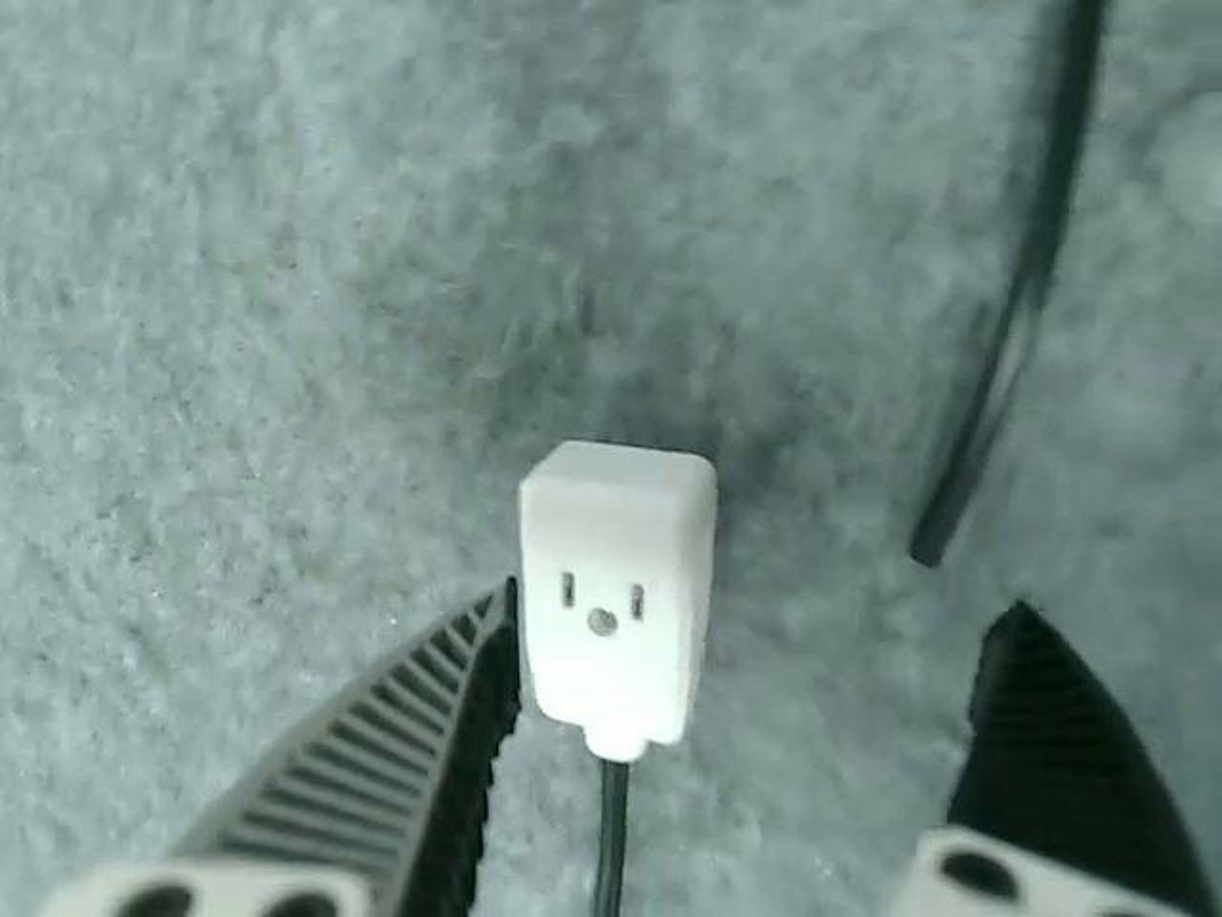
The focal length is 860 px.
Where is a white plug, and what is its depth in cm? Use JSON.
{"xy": [617, 516], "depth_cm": 14.1}
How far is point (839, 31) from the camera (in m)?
0.140
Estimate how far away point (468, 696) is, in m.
0.099
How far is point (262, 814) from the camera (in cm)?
8.2
